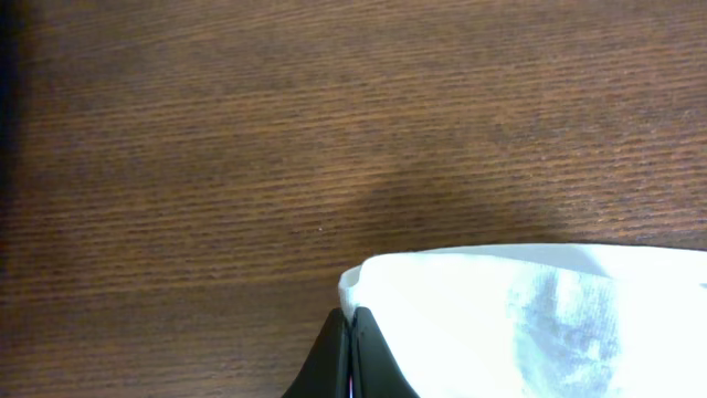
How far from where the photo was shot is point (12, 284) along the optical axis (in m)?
0.13

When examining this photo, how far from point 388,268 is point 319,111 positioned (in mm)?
60

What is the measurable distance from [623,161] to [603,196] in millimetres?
14

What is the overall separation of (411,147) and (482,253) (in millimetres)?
43

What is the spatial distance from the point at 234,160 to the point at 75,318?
81mm

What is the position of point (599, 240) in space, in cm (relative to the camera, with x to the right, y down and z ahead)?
(8.0, 1.3, 11.7)

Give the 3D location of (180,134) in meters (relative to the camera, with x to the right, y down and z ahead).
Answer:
(-0.065, -0.024, 0.132)

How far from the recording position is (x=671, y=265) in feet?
0.37

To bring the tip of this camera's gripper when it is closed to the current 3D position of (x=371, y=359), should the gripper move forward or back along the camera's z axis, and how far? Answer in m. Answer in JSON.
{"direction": "back", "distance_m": 0.029}

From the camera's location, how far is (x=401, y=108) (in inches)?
5.01

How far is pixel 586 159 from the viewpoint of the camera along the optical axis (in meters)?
0.12

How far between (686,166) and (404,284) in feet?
0.33

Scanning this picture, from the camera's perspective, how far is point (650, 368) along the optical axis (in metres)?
0.11

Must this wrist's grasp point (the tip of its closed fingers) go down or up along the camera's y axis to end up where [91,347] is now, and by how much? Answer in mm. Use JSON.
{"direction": "down", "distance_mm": 19}

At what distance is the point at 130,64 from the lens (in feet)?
0.45

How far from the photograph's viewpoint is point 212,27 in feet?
0.45

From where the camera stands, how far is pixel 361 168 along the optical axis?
126 millimetres

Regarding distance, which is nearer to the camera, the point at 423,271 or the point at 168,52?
the point at 423,271

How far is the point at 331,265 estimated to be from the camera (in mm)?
123

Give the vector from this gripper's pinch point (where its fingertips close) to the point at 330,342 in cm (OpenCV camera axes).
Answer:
(-0.4, -0.5, -2.2)

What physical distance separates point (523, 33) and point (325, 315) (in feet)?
0.40

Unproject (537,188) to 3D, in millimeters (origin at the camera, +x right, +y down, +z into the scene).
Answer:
(61, -4, 120)

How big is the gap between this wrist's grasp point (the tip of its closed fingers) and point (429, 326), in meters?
0.03
